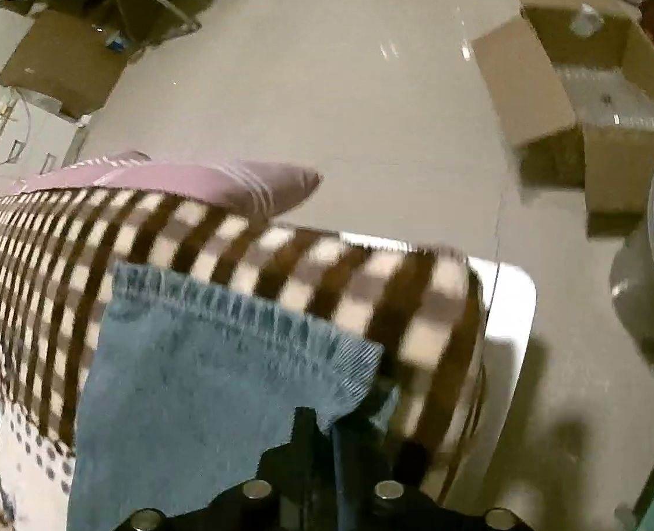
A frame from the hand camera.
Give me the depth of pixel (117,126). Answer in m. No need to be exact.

1.25

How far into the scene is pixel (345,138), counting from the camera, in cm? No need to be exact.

76

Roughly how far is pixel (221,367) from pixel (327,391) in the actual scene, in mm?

46

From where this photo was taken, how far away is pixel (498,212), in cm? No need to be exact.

59

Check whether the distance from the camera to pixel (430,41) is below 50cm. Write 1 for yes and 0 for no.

0

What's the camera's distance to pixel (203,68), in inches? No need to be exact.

43

